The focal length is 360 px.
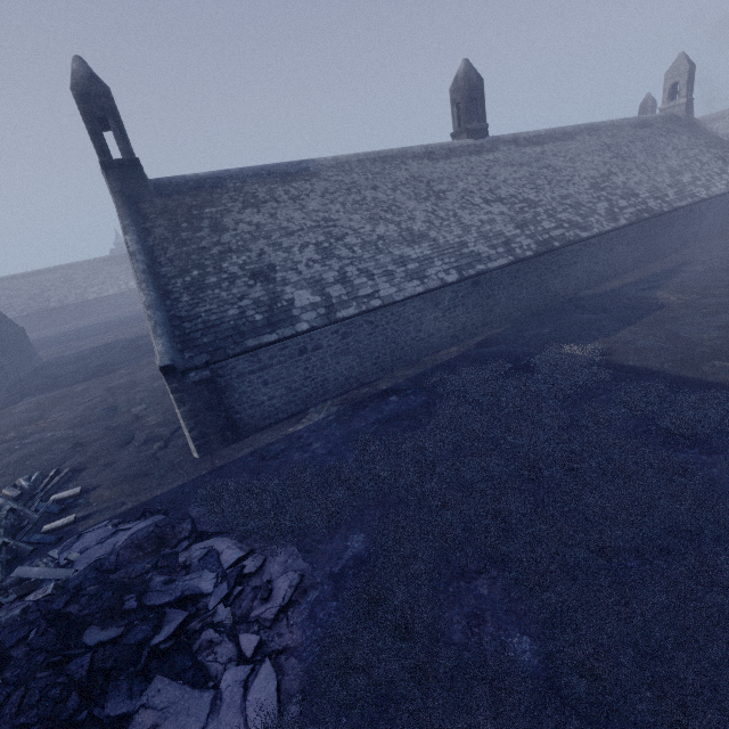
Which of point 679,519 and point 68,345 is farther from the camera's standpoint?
point 68,345

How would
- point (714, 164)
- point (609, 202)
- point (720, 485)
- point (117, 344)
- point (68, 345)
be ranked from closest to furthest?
1. point (720, 485)
2. point (609, 202)
3. point (714, 164)
4. point (117, 344)
5. point (68, 345)

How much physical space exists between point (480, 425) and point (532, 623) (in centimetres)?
505

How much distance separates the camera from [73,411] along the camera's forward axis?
723 inches

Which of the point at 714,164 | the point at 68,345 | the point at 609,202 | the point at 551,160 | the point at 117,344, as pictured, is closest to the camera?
the point at 609,202

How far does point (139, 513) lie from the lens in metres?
9.36

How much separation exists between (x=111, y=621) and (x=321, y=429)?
6731mm

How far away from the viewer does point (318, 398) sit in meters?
13.7

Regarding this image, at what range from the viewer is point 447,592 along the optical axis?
19.9 feet

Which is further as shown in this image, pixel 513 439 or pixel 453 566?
pixel 513 439

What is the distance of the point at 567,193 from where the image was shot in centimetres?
2088

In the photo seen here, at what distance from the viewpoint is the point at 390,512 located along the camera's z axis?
314 inches

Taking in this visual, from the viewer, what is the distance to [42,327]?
189 feet

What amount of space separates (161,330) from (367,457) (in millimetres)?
7448

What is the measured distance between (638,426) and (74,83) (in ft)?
67.7

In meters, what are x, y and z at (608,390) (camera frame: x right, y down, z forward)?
(7.14, 0.75, 10.66)

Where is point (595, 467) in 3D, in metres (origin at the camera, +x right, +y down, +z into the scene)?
(4.82, 2.15, 7.61)

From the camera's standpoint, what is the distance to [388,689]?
16.0 ft

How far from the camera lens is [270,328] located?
12367 millimetres

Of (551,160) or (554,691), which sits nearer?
(554,691)

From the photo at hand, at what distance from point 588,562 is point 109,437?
53.4ft

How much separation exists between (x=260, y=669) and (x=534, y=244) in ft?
61.4

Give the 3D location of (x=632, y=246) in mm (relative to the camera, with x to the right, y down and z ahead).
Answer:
(15616, -6863, 21219)
